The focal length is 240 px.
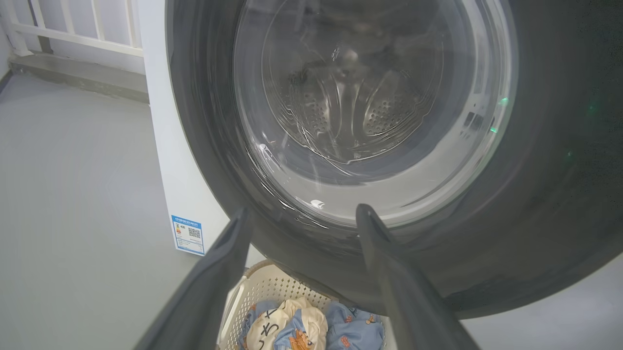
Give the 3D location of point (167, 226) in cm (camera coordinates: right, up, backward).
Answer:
(-39.8, -10.4, -64.6)

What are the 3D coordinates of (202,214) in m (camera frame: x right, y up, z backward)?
(-0.225, -0.052, -0.487)

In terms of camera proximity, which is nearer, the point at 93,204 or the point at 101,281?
the point at 101,281

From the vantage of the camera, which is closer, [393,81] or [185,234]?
[393,81]

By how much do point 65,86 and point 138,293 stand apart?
1.45 m

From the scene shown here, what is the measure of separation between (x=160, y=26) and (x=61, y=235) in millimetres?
585

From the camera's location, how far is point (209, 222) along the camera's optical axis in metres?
0.50

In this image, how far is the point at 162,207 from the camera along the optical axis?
2.275 ft

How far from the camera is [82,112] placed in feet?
3.43

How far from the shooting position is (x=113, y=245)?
567 millimetres

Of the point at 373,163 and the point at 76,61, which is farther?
the point at 76,61

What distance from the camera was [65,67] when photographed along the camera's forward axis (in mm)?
1219

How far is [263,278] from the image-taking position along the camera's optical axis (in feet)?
1.54

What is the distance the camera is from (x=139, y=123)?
1.08 m

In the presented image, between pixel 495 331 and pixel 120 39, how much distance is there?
6.299 ft

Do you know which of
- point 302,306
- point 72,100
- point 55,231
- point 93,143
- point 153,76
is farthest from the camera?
point 72,100

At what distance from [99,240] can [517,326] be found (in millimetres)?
1105

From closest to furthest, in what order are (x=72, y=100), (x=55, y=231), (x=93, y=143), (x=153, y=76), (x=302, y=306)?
(x=153, y=76), (x=302, y=306), (x=55, y=231), (x=93, y=143), (x=72, y=100)

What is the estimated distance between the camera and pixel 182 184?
45.0cm

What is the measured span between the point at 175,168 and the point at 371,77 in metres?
0.37

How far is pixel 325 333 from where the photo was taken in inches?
17.10

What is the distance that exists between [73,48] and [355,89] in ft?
5.91

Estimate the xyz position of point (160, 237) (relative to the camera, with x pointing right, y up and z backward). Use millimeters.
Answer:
(-396, -128, -614)
